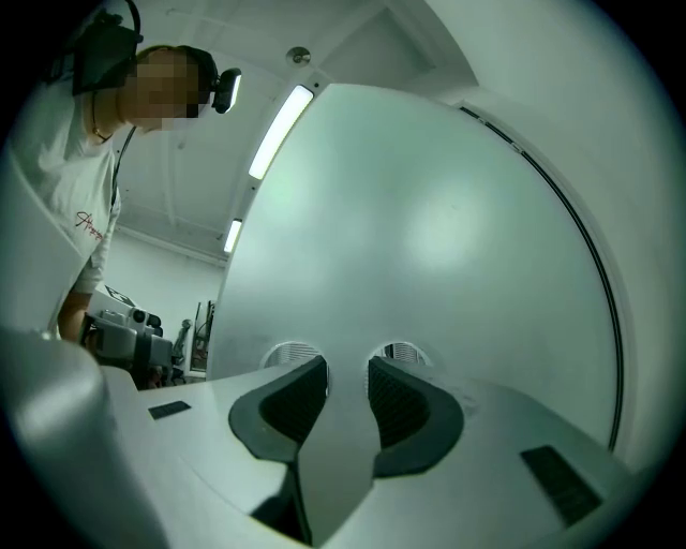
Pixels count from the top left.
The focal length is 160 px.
What depth does the camera see the spot at (x=257, y=143) at? [m] Answer in a sentence. Answer: That's 1.94 meters.
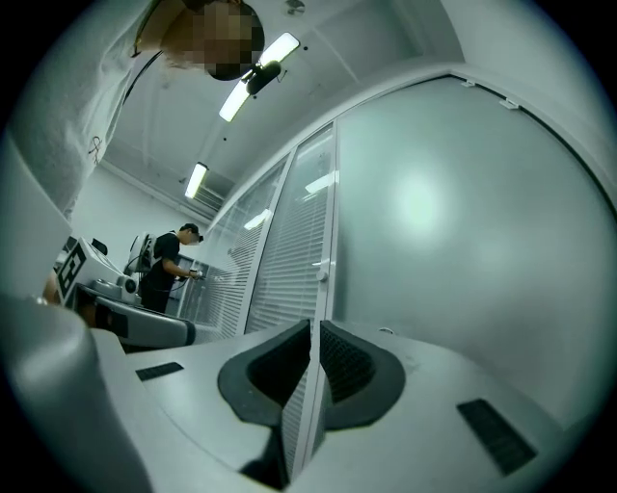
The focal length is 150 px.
What depth does the camera see the spot at (x=232, y=138) at? [m] Answer in a sentence. Answer: That's 2.28 meters.
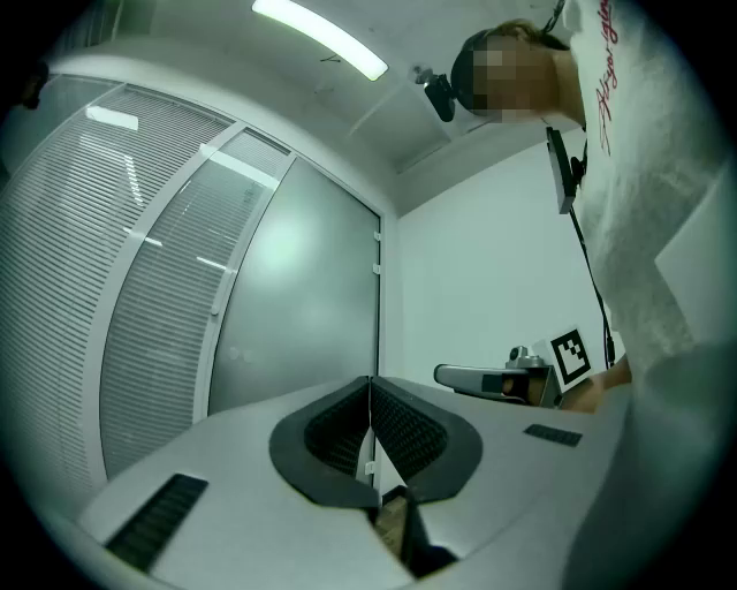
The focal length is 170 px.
What depth does the camera see the spot at (x=283, y=218) at? [m] Answer in a sentence. Answer: That's 0.84 meters.
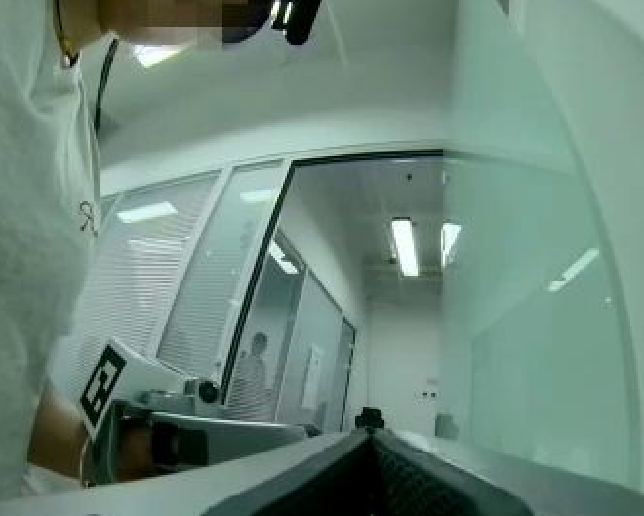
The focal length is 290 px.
What depth does the camera see the spot at (x=430, y=114) at? [m] Answer in a sentence. Answer: That's 1.49 meters.
